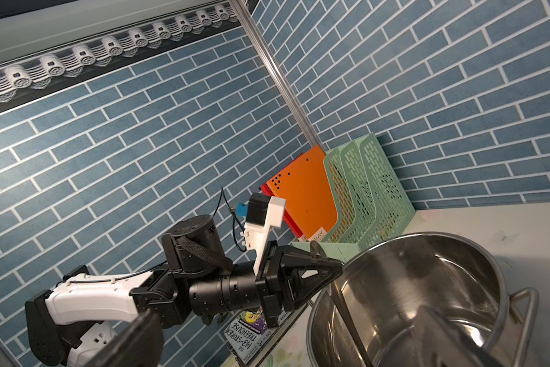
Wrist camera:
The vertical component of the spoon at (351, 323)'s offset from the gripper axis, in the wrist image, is 30.0 cm down.
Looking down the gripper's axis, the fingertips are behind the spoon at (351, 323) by 21.2 cm.
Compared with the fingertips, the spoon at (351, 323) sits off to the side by 10.8 cm right.
